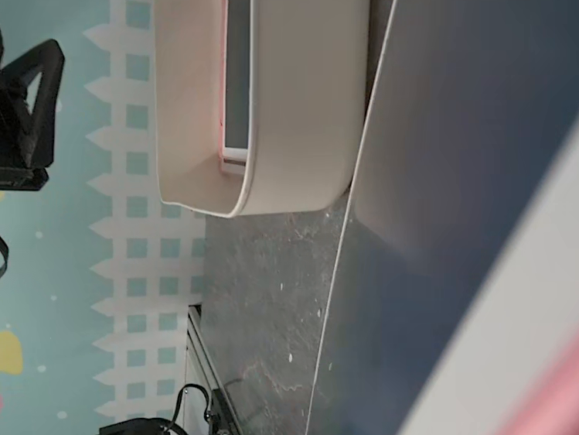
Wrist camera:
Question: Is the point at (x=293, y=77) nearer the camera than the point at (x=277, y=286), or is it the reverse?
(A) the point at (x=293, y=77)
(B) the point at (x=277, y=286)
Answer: (A)

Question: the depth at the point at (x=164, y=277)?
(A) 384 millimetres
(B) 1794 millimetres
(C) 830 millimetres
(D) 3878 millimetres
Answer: (C)

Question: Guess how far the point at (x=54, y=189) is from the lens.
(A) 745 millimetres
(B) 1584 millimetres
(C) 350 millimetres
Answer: (A)

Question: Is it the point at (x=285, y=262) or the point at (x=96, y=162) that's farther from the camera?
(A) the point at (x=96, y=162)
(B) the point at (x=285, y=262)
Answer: (A)

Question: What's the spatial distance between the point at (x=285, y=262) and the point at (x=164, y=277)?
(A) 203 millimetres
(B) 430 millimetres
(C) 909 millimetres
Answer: (B)

